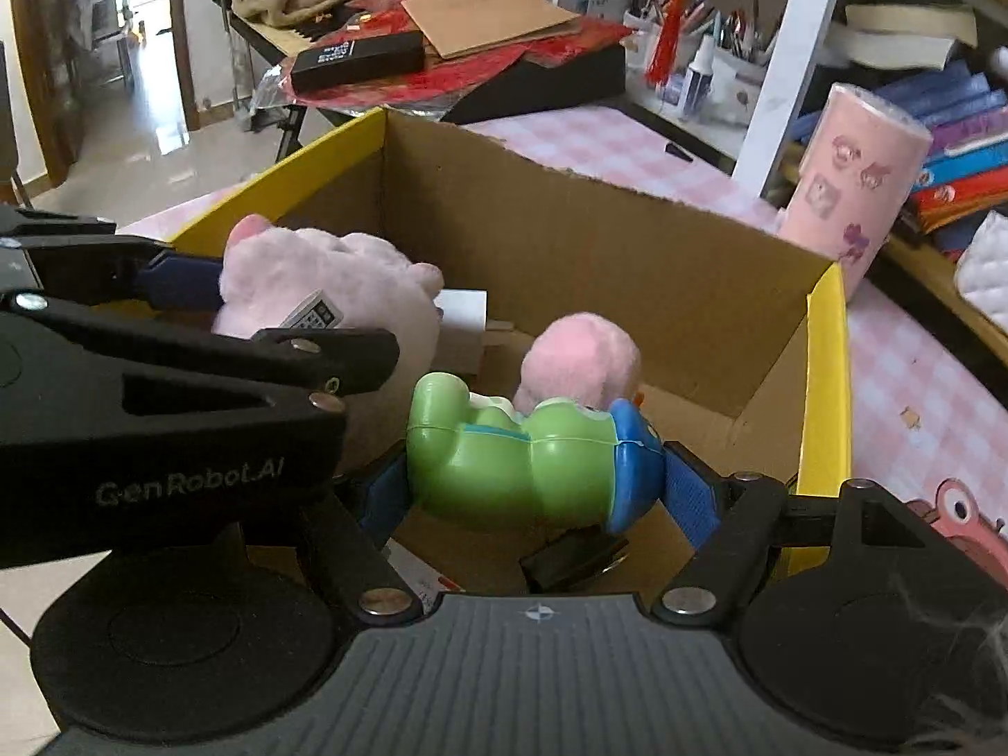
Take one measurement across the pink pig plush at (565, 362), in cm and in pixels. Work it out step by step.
True size ≈ 4.6 cm
Endpoints: (521, 365), (640, 359)
Apparent size = √((640 - 521)² + (365 - 359)²) = 119 px
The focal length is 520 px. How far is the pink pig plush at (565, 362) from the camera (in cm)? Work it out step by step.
Distance = focal length · true size / apparent size = 520 · 4.6 / 119 = 20.1 cm
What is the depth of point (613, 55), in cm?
58.2
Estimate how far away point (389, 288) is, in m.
0.159
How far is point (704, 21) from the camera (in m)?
0.637
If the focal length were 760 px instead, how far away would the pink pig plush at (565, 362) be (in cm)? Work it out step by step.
Distance = focal length · true size / apparent size = 760 · 4.6 / 119 = 29.4 cm
